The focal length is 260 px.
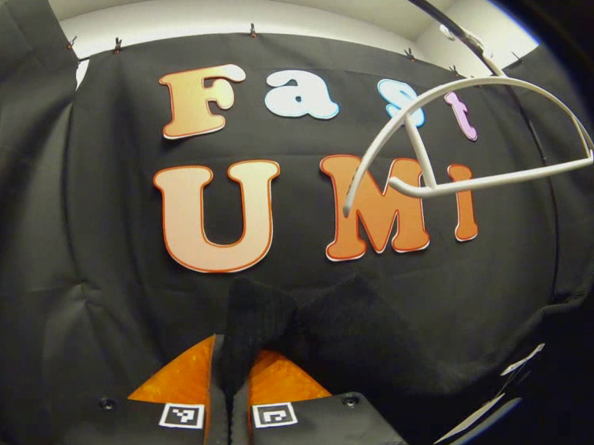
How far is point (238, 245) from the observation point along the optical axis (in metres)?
0.581

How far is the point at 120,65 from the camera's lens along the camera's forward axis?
1.932ft

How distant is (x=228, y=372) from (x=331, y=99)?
81.0 cm

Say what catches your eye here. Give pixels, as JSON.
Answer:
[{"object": "bare white hanger", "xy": [474, 152]}, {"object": "black knit garment", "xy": [355, 326]}]

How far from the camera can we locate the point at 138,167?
0.579 m

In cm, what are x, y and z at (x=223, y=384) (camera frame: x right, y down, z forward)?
(-2.5, 7.7, 8.1)

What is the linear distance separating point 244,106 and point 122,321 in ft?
2.542

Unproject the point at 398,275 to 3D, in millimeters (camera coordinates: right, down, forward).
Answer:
(275, 153, 620)

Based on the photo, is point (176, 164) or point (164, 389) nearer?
point (164, 389)

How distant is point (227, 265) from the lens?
1.870 ft

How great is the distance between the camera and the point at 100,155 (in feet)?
1.784

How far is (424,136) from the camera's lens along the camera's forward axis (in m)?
0.733

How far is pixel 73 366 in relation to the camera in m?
0.339

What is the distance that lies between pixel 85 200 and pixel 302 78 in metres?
0.795

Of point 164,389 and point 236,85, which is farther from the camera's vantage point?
point 236,85

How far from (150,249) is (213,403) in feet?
1.966

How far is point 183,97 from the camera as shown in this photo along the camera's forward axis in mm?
624

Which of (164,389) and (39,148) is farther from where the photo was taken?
(39,148)
